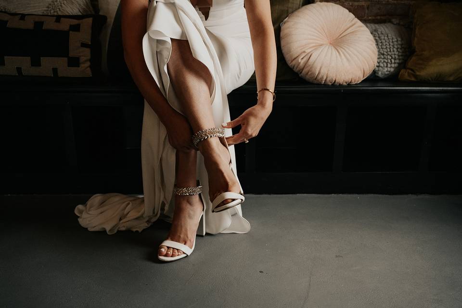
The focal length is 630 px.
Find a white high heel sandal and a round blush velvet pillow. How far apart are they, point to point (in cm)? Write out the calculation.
White high heel sandal: pixel (224, 194), depth ≈ 192.4 cm
Round blush velvet pillow: pixel (327, 44), depth ≈ 252.5 cm
Gap in the image plane ≈ 69.3 cm
Depth gap = 252.5 - 192.4 = 60.1 cm
Distance = √(gap in the image plane² + depth gap²) = √(69.3² + 60.1²) = 91.7 cm
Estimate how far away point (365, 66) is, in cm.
251.4
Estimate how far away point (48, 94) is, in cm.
240.5
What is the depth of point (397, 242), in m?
2.161
